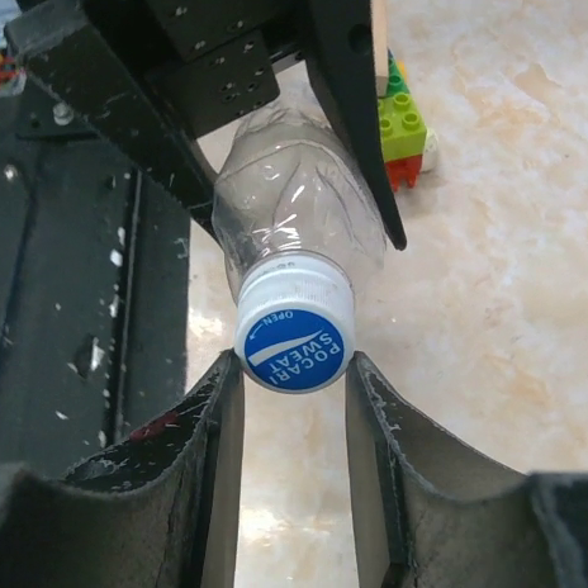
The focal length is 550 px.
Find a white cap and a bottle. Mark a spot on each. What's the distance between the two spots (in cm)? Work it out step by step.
White cap: at (295, 294), depth ≈ 12.8 cm
Bottle: at (295, 217), depth ≈ 15.5 cm
Gap in the image plane ≈ 2.2 cm
Depth gap = 15.5 - 12.8 = 2.7 cm
Distance = sqrt(gap in the image plane^2 + depth gap^2) = sqrt(2.2^2 + 2.7^2) = 3.5 cm
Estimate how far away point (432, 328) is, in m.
0.299
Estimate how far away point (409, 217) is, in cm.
33.6
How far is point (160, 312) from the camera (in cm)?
31.2
